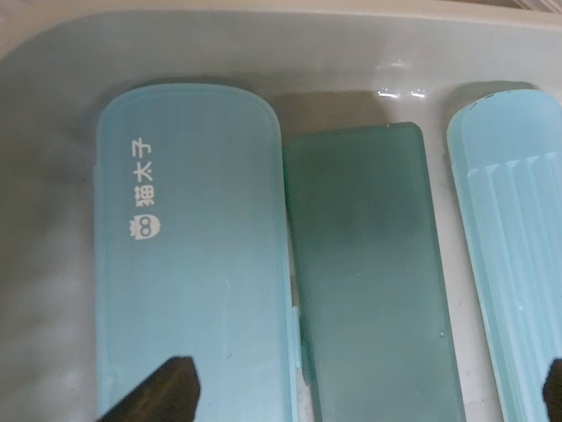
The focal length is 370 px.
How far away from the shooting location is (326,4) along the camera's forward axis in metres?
0.136

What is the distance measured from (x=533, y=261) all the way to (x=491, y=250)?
0.024m

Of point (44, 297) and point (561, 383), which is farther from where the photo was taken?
point (44, 297)

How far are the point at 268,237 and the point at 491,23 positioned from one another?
0.439 feet

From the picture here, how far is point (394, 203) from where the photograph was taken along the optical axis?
0.559 ft

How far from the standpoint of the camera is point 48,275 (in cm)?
18.2

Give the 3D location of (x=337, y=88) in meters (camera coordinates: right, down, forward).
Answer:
(0.031, -0.063, 0.195)

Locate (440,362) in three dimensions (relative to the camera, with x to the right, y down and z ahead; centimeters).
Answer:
(7.6, 6.7, 17.0)

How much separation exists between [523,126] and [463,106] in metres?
0.037

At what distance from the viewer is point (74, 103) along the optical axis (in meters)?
0.165

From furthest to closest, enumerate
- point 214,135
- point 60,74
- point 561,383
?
point 214,135, point 60,74, point 561,383

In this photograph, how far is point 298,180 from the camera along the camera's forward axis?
171 millimetres

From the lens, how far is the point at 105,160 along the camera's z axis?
0.168 m

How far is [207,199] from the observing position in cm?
16.8

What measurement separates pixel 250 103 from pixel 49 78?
7.1cm

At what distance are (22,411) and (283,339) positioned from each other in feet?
0.316

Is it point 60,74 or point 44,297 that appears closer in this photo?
point 60,74

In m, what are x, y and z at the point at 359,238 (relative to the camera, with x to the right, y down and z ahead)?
(0.038, 0.012, 0.170)

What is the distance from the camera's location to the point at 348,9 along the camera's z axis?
136mm

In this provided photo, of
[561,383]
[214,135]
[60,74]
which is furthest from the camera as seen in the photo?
[214,135]

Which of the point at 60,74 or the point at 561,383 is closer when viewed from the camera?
the point at 561,383

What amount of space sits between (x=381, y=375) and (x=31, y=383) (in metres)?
0.139

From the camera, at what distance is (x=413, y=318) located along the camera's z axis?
0.558 feet
